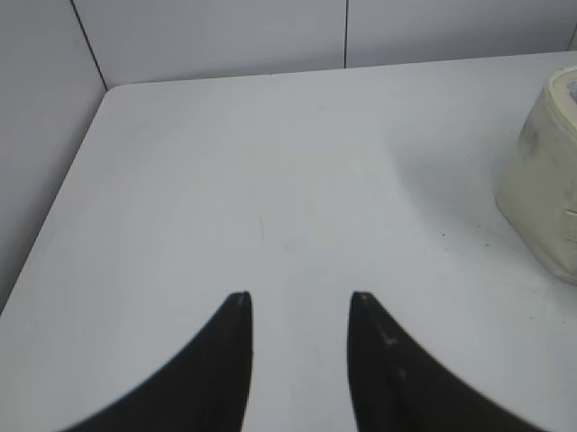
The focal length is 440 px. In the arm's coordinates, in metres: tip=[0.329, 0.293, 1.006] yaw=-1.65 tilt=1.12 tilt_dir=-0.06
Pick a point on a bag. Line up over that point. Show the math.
Bag: at (545, 189)
Where the gripper would land: below the image
Offset right in the image ≈ 0.206 m
Offset up in the image ≈ 0.213 m
Image right, in the arm's axes = (cos(yaw), sin(yaw)) = (cos(-1.65), sin(-1.65)) = (-0.079, -0.997)
Image up, in the arm's axes = (-sin(yaw), cos(yaw)) = (0.997, -0.079)
Move = offset right * image right + offset up * image up = 0.206 * (-0.079, -0.997) + 0.213 * (0.997, -0.079) = (0.196, -0.222) m
Goal = tip + move = (0.329, 0.293) + (0.196, -0.222) = (0.525, 0.071) m
Distance to move = sqrt(0.196^2 + (-0.222)^2) = 0.296 m
Already lined up (within 0.02 m)? 0.296 >= 0.02, so no
